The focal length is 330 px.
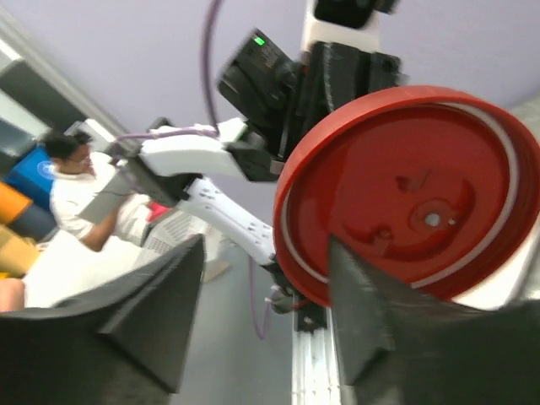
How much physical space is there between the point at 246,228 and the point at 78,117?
0.69 meters

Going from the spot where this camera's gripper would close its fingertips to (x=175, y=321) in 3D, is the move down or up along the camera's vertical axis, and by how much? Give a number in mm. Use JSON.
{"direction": "down", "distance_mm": 20}

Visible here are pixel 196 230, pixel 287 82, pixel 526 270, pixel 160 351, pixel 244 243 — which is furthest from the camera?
pixel 196 230

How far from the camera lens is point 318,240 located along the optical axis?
155 mm

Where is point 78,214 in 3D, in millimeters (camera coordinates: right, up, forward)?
(-602, -43, 1004)

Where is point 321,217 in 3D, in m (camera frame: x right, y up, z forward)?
(0.020, -0.007, 0.147)

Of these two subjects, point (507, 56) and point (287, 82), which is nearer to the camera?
point (287, 82)

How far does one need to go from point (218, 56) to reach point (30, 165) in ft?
7.27

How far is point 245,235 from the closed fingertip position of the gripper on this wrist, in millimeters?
447

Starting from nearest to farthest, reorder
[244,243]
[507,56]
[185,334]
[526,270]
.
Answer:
[185,334]
[526,270]
[244,243]
[507,56]

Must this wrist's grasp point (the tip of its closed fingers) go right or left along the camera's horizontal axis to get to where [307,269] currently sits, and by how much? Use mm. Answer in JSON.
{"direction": "right", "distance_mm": 21}

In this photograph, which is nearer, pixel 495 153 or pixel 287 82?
pixel 495 153

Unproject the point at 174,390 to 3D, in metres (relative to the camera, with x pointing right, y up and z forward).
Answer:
(-0.032, -0.060, 0.104)

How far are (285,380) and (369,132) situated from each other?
59.5 centimetres

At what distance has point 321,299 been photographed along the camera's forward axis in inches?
6.63

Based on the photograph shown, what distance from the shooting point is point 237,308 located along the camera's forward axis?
32.32 inches

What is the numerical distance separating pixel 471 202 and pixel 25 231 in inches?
106.98

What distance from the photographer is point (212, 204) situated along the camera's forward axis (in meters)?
0.57

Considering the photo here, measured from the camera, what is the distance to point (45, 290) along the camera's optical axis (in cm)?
192.6

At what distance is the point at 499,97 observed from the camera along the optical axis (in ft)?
2.35

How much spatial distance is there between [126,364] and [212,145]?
1.157 feet

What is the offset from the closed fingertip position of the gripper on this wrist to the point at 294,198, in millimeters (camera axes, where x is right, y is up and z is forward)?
(13, 19, -8)

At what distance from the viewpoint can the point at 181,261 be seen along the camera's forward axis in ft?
0.36

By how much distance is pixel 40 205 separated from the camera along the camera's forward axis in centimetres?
235.1

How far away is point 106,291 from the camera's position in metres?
0.08

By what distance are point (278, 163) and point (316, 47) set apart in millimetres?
139

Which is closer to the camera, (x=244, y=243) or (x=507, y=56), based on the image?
(x=244, y=243)
